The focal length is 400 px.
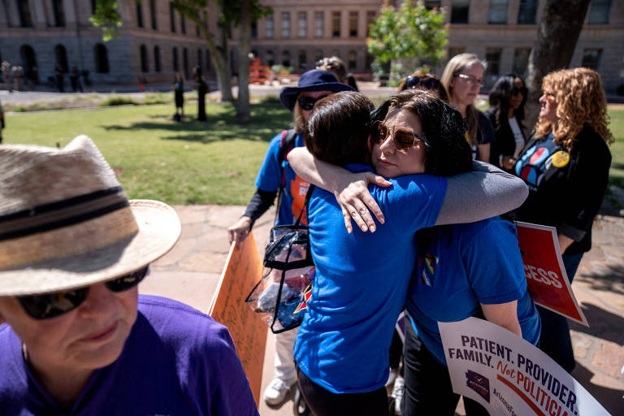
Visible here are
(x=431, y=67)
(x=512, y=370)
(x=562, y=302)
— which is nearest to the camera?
(x=512, y=370)

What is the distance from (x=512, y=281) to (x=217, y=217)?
16.8 ft

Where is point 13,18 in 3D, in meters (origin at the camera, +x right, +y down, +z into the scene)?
(-30.54, -19.41, 41.31)

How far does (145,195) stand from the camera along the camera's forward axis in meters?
6.99

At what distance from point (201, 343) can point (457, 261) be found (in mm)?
936

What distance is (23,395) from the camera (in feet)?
3.46

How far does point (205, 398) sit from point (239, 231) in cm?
140

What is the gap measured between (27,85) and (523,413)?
1768 inches

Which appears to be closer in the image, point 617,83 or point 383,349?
point 383,349

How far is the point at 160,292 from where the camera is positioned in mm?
4066

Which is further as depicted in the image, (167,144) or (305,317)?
(167,144)

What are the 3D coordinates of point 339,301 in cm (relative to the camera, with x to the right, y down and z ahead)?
(11, 36, 157)

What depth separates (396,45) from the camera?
12.9 metres

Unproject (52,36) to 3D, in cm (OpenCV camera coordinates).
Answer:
(-2585, -1711, 4022)

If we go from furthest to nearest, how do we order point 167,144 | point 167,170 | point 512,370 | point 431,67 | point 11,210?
point 431,67
point 167,144
point 167,170
point 512,370
point 11,210

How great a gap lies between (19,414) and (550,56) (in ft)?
21.7

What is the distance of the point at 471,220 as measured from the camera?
144 centimetres

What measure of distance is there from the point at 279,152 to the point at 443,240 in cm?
145

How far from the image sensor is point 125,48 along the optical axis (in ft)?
128

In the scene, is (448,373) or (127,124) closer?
(448,373)

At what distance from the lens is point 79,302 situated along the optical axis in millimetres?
936

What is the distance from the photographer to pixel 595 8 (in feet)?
103

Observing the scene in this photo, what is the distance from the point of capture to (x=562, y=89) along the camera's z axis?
8.99 feet
